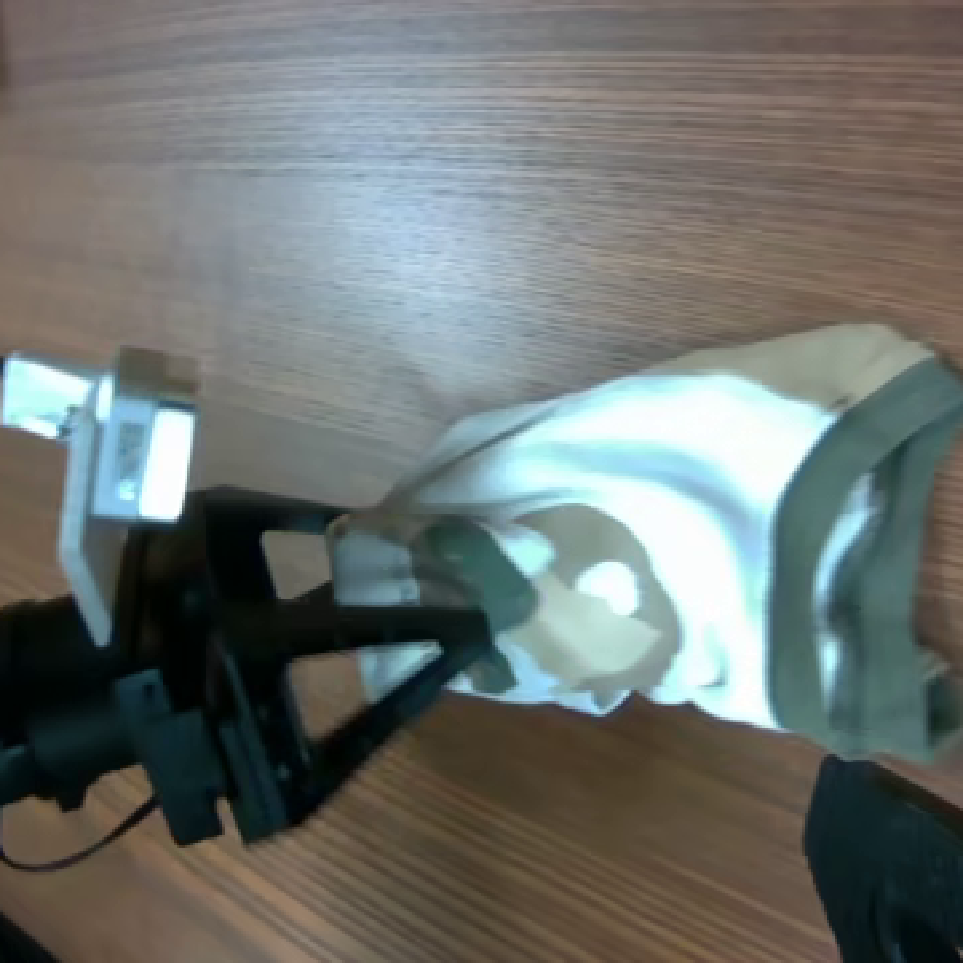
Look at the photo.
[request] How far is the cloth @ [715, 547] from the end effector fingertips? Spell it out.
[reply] Nineteen centimetres.
